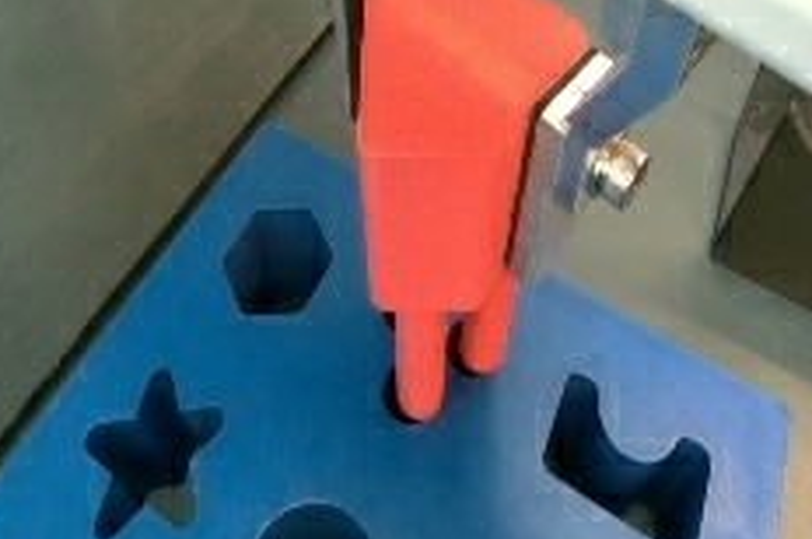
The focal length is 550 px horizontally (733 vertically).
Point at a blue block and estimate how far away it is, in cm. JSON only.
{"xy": [250, 365], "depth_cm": 19.9}
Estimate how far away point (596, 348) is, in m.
0.203
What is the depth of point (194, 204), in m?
0.297
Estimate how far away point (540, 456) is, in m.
0.185
